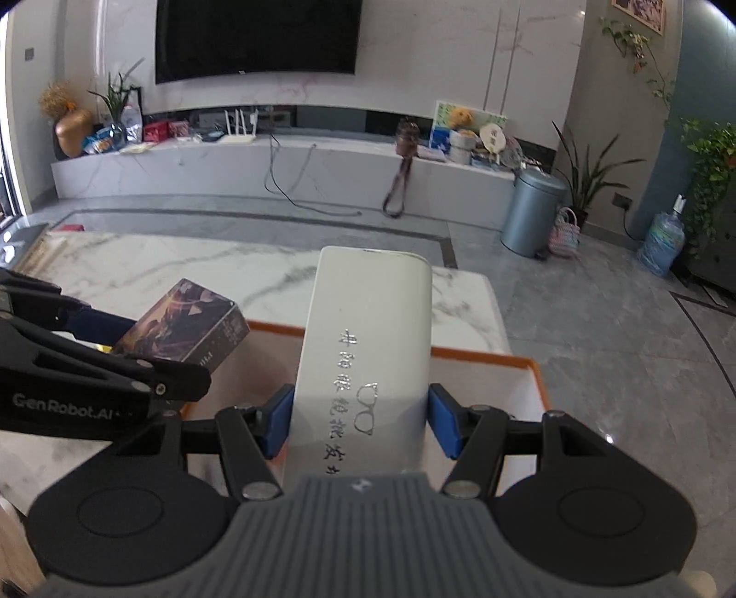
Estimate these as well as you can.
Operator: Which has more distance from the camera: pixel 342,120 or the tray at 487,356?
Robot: pixel 342,120
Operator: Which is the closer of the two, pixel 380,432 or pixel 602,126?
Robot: pixel 380,432
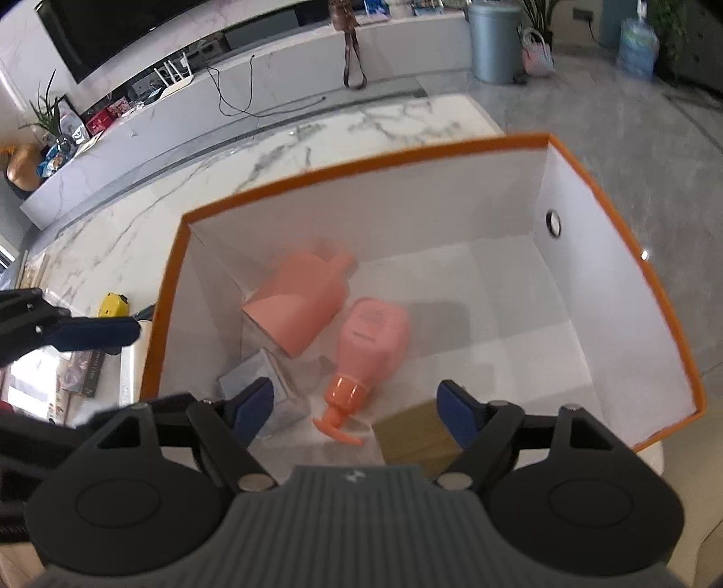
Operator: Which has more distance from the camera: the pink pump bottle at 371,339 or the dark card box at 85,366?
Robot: the dark card box
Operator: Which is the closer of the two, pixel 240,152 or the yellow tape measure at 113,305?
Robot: the yellow tape measure at 113,305
